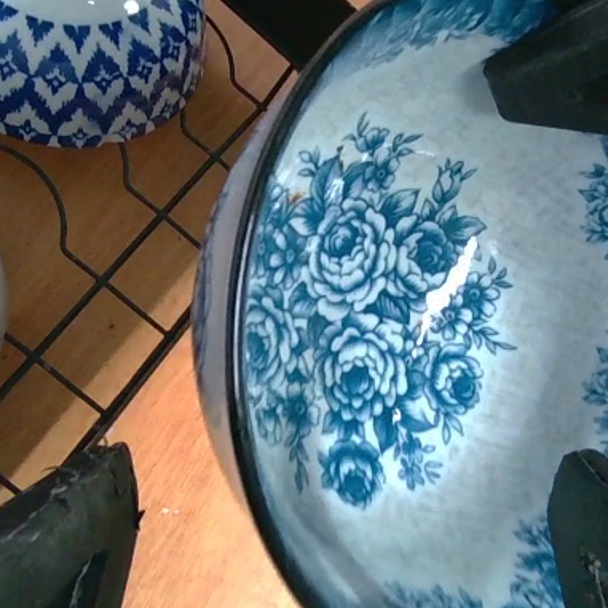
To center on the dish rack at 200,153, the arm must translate left.
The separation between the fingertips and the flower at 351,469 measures 4 centimetres.
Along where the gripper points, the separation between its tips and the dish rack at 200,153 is 21 centimetres.
